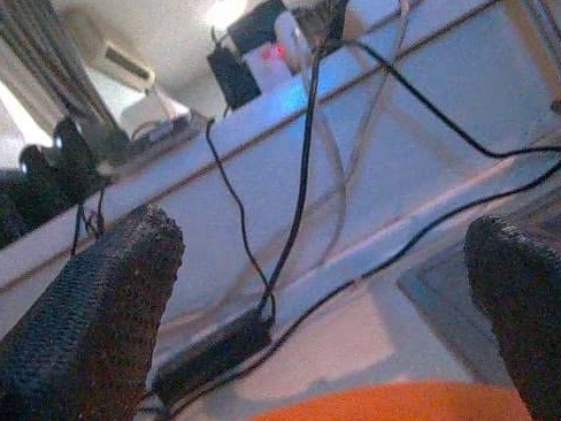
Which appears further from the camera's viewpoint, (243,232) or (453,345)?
(243,232)

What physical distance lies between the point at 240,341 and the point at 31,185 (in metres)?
0.353

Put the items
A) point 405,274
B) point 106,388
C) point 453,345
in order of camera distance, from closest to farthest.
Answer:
point 106,388 → point 453,345 → point 405,274

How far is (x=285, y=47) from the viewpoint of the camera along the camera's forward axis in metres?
0.536

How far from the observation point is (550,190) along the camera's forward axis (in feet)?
1.554

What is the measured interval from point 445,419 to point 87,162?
0.503 m

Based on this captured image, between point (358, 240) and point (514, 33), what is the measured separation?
28.6cm

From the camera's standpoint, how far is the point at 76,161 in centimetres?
58.4

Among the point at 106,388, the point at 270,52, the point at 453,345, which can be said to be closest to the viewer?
the point at 106,388

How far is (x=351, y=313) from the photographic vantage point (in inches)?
18.12

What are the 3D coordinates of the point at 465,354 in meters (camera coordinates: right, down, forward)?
(0.118, 0.092, 0.296)

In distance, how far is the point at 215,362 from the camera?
1.600 feet

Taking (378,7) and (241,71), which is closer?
(378,7)

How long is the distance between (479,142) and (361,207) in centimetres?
15.1

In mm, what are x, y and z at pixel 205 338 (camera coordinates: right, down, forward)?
(-85, 146, 533)

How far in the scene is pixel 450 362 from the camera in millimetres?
300

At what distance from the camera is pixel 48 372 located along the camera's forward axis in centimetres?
5.9

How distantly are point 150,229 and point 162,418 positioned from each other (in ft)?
1.317

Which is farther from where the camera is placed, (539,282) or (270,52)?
(270,52)

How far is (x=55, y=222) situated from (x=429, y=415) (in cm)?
45.6

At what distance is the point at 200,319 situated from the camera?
1.778 feet

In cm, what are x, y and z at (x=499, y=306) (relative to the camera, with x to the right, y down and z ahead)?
(4.1, 1.8, 8.7)

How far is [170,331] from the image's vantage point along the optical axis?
1.791 feet
